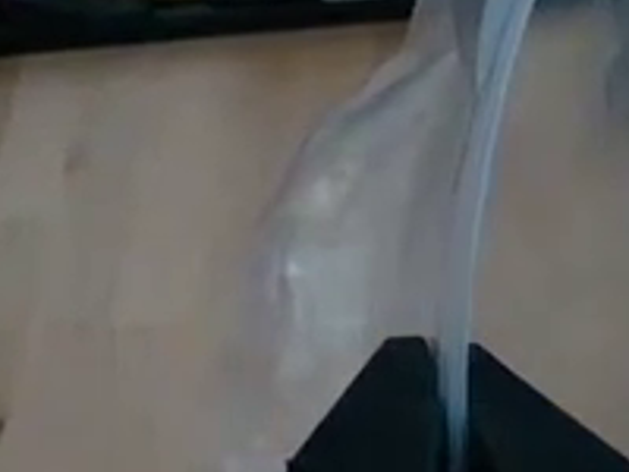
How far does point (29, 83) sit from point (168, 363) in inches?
8.55

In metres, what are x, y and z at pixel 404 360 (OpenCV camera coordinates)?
(0.009, 0.012, 0.097)

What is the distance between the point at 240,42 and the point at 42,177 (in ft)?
0.46

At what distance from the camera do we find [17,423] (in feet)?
1.60

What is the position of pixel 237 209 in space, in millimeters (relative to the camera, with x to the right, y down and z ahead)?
(-40, -14, 536)

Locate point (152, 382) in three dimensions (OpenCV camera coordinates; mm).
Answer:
(-77, 69, 489)

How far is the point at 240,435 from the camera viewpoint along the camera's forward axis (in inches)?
18.34

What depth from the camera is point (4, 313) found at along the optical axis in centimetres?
52.4

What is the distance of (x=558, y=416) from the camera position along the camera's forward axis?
8.4 cm

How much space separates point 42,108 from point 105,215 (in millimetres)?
95

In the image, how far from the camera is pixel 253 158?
0.55 metres

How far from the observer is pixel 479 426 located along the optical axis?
0.08 m

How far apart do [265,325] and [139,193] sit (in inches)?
4.43

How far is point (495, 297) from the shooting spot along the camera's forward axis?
0.47m

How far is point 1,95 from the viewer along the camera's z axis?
609 millimetres

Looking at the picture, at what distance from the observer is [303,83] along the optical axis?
575 mm
